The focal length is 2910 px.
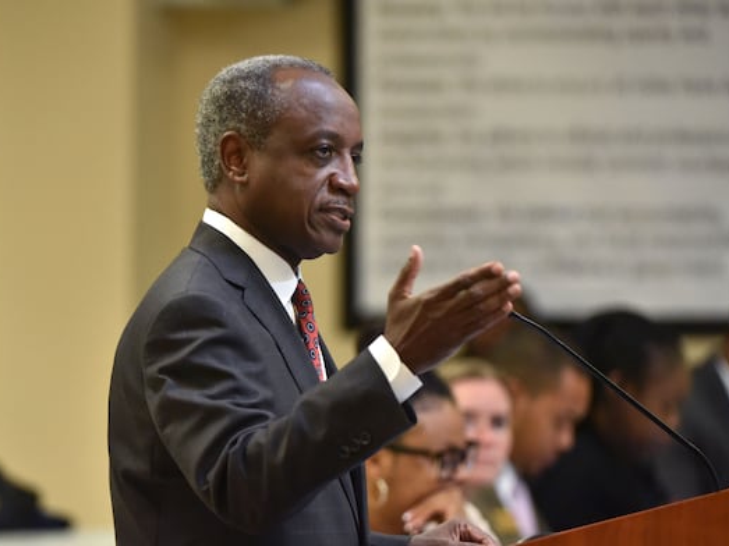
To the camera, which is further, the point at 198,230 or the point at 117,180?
the point at 117,180

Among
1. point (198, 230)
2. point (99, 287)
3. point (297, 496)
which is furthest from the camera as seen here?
point (99, 287)

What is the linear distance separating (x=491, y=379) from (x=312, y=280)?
349 centimetres

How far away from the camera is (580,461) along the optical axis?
367 inches

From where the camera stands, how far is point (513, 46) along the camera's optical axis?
12.5 m

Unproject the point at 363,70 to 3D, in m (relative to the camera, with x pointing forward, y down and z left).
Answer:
(12.41, -0.87, 0.01)

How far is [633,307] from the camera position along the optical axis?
40.8 feet

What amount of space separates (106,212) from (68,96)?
492mm

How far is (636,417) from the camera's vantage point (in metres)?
9.42

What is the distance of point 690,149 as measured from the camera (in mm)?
12658

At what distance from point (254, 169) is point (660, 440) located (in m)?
5.79

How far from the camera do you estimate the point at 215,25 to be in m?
12.6

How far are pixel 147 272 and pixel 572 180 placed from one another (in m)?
1.89

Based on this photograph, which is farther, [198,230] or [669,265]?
[669,265]

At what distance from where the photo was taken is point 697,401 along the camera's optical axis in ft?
34.6

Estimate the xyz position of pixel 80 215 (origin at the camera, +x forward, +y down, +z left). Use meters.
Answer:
(11.75, -0.23, 1.15)

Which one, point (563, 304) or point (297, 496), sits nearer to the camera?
point (297, 496)

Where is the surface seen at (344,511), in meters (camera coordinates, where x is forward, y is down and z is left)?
(4.02, 0.33, 0.03)

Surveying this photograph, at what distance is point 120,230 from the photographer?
38.4ft

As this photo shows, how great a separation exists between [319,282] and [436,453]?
19.4 ft

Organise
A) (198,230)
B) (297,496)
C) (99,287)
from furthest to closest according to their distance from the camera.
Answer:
(99,287), (198,230), (297,496)

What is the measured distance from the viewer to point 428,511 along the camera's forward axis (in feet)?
21.2

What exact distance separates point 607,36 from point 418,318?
30.3ft
